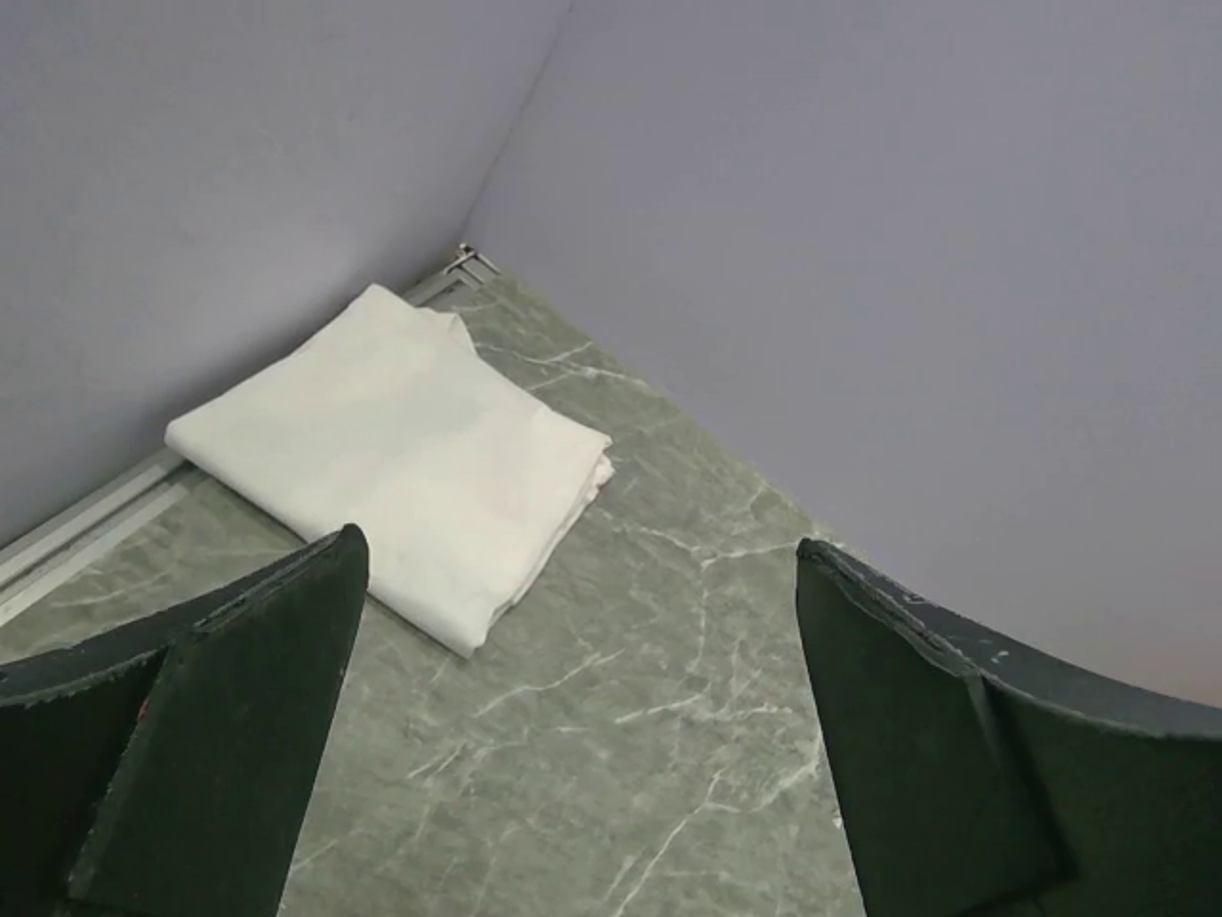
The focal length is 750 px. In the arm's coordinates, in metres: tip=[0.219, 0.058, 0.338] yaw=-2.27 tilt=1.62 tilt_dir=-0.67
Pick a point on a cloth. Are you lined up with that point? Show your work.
Cloth: at (384, 428)
Where the gripper would land if it went straight down: (254, 891)
Offset right in the picture ≈ -0.009 m, ignoring height (the point only appears right of the landing spot because of the viewpoint)
Offset up in the picture ≈ 0.287 m
Picture right, in the arm's axes = (cos(yaw), sin(yaw)) = (cos(-2.27), sin(-2.27)) = (-0.644, -0.765)
Picture up, in the arm's axes = (-sin(yaw), cos(yaw)) = (0.765, -0.644)
Move = offset right * picture right + offset up * picture up = -0.009 * (-0.644, -0.765) + 0.287 * (0.765, -0.644) = (0.225, -0.178) m
Target = tip + move = (0.219, 0.058) + (0.225, -0.178) = (0.444, -0.120) m
Distance to move = sqrt(0.225^2 + (-0.178)^2) = 0.287 m
Lined up (within 0.02 m)? 0.287 >= 0.02, so no
